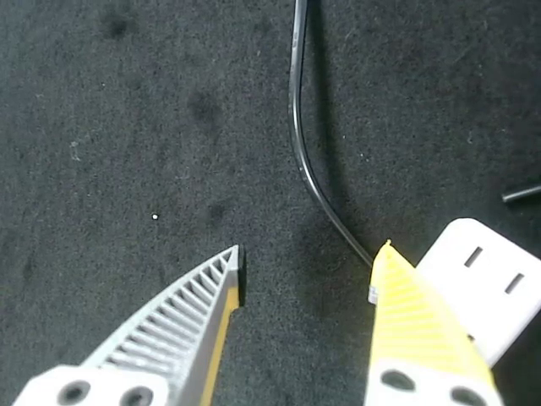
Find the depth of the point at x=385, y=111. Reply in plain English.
That's 5.6in.
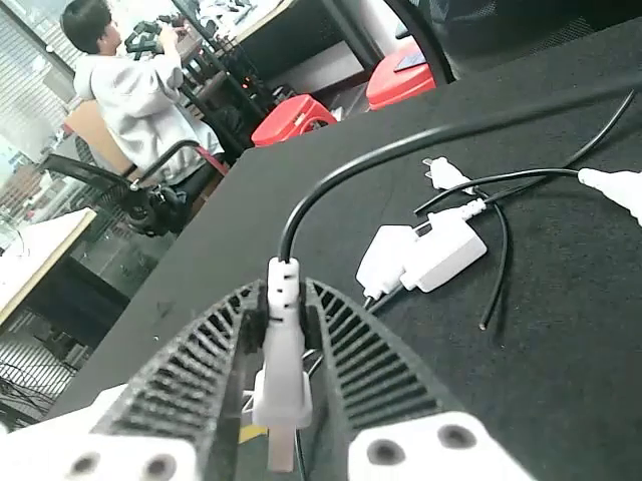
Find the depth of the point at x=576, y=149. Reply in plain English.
That's 11.7in.
